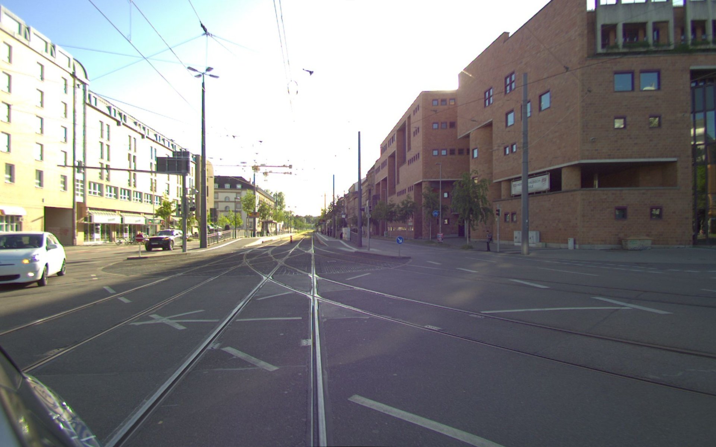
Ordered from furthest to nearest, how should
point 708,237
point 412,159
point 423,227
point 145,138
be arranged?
point 145,138 → point 412,159 → point 423,227 → point 708,237

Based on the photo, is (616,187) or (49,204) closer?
(616,187)

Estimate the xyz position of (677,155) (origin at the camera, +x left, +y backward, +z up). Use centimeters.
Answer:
(-2366, -2709, 472)

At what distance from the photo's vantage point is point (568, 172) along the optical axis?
97.0 ft

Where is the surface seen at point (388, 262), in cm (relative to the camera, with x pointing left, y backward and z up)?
(-141, -1468, -155)

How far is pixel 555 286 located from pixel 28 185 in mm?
47689

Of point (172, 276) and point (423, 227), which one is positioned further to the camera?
point (423, 227)

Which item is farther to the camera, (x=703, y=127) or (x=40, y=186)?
(x=40, y=186)

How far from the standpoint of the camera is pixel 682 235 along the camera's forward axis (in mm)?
26926

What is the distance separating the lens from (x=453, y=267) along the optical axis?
12.8 meters

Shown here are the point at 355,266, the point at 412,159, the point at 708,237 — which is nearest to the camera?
the point at 355,266

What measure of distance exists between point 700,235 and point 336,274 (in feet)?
100

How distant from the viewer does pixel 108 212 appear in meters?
52.3

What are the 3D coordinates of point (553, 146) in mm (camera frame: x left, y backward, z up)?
(-16667, -30780, 6062)

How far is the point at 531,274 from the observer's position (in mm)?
10971

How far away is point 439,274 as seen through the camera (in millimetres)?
10564

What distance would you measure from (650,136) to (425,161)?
95.2 ft

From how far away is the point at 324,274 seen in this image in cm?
1086

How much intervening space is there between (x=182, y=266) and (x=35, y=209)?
37.1 meters

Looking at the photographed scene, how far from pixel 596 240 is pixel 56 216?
56.2m

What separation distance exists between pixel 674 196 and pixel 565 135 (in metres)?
8.50

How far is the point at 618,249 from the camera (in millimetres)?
25946

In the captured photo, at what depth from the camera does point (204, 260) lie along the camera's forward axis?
15.9m
